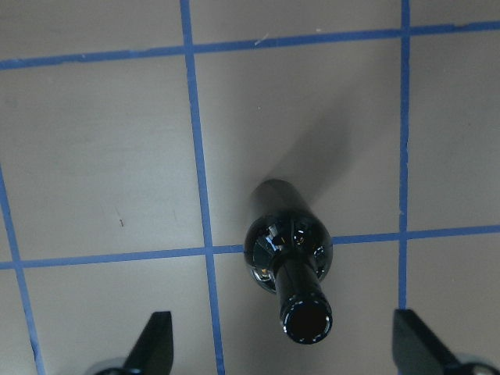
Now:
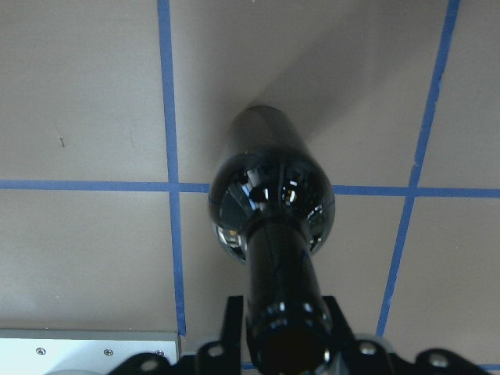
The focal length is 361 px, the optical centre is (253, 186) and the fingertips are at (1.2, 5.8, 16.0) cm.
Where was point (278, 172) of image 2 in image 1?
[290, 225]
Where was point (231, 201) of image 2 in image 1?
[260, 249]
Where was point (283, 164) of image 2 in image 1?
[292, 219]
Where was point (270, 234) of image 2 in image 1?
[287, 262]
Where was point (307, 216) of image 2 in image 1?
[313, 253]
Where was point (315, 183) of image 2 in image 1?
[316, 231]
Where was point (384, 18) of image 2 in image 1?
[357, 108]
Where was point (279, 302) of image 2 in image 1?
[296, 294]
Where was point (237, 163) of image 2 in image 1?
[260, 223]
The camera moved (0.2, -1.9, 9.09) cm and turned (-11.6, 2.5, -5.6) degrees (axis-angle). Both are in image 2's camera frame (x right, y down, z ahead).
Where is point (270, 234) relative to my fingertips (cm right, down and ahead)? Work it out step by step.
Same point in image 1: (287, 262)
Lens distortion: small
With the camera's turn undone = (287, 262) rotated by (11.6, -2.5, 5.6) degrees = (267, 190)
Shift in y = 190 - 234 = -44 px
Pixels from centre = 190 - 186 = 4 px
Depth = (focal length * move down - pixels from centre * move ahead) / shift = (361 * (-1.9) - 4 * 9.09) / (-44) = (-685.9 - 36.36) / (-44) = -722.26 / (-44) = 16.4 cm
Right of the camera = (x - centre x) * depth / focal length = (270 - 253) * 16.4 / 361 = 0.8 cm
Down from the camera = (y - centre y) * depth / focal length = (234 - 186) * 16.4 / 361 = 2.2 cm
From the fingertips = (right, down, depth) - fingertips = (0.8, 2.2, 16.4) - (1.2, 5.8, 16.0) = (-0.4, -3.6, 0.4) cm
If I closed now, would that point be between the fingertips? no
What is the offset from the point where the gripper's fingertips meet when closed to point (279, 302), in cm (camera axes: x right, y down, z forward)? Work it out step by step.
Same point in image 1: (296, 294)
Lens distortion: small
With the camera's turn undone = (296, 294) rotated by (11.6, -2.5, 5.6) degrees = (272, 221)
Shift in y = 221 - 302 = -81 px
Pixels from centre = 221 - 186 = 35 px
Depth = (focal length * move down - pixels from centre * move ahead) / shift = (361 * (-1.9) - 35 * 9.09) / (-81) = (-685.9 - 318.15) / (-81) = -1004.05 / (-81) = 12.4 cm
Right of the camera = (x - centre x) * depth / focal length = (279 - 253) * 12.4 / 361 = 0.9 cm
Down from the camera = (y - centre y) * depth / focal length = (302 - 186) * 12.4 / 361 = 4.0 cm
From the fingertips = (right, down, depth) - fingertips = (0.9, 4.0, 12.4) - (1.2, 5.8, 16.0) = (-0.3, -1.8, -3.6) cm
If I closed now, would that point be between the fingertips? no
